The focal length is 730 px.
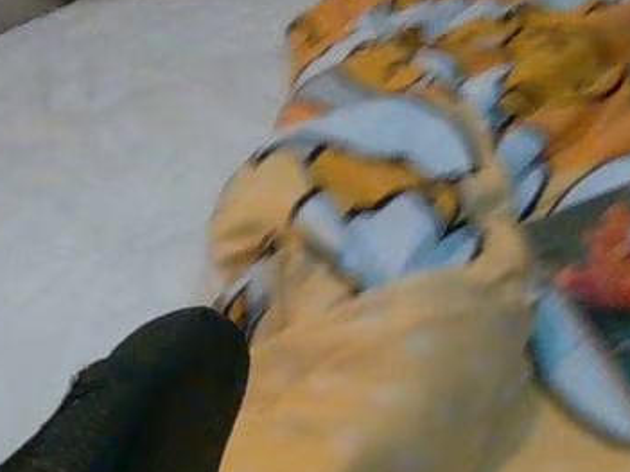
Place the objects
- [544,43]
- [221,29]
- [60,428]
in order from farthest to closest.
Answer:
[221,29] → [544,43] → [60,428]

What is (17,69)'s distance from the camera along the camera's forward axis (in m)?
1.138

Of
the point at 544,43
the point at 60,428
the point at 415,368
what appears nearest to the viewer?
the point at 60,428

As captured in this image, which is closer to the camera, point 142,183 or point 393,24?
point 142,183

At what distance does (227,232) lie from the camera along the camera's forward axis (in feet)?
1.290

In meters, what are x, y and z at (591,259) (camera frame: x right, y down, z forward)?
(0.148, 0.013, 0.376)

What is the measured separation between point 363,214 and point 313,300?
0.273ft

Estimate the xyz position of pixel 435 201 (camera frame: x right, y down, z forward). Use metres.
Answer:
(0.068, -0.019, 0.409)

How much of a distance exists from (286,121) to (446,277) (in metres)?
0.303

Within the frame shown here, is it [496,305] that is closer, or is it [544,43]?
[496,305]

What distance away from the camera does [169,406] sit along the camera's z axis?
7.8 centimetres

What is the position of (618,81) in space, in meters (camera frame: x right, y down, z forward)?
(0.238, -0.122, 0.557)

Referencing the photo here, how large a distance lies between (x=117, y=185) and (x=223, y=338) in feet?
1.988

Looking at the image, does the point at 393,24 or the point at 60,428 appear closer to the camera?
the point at 60,428

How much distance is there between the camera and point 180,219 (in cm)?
58.6

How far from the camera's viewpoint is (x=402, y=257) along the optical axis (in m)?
0.377

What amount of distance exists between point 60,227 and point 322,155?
0.961ft

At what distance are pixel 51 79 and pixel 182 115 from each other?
0.334 metres

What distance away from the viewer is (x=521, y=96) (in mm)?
545

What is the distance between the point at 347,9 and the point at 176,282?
546mm

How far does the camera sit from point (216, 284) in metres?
0.380

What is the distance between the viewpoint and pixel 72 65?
1.078 metres

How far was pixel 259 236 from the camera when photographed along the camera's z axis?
37.9 cm
